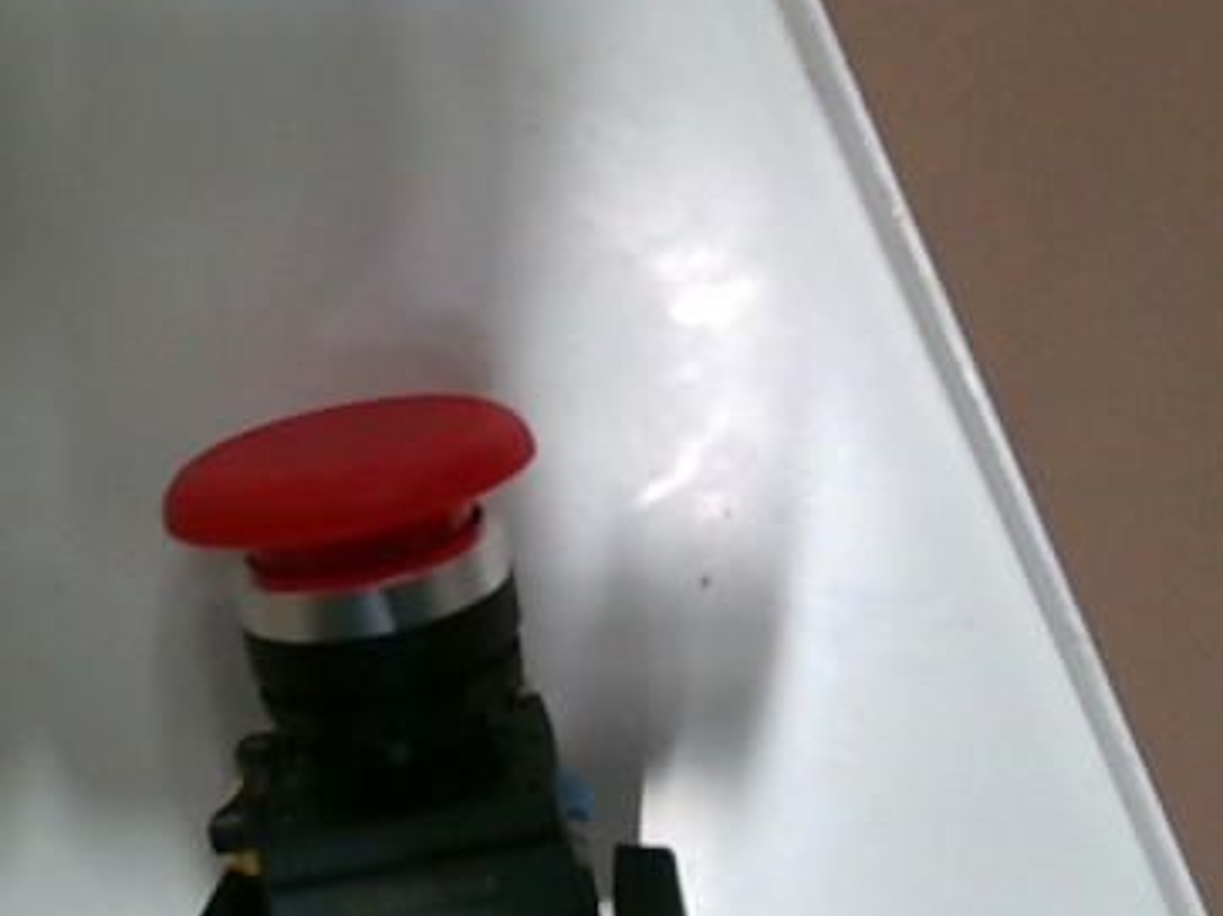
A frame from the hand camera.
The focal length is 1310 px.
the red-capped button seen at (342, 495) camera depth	13.4 cm.
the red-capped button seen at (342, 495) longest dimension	3.8 cm.
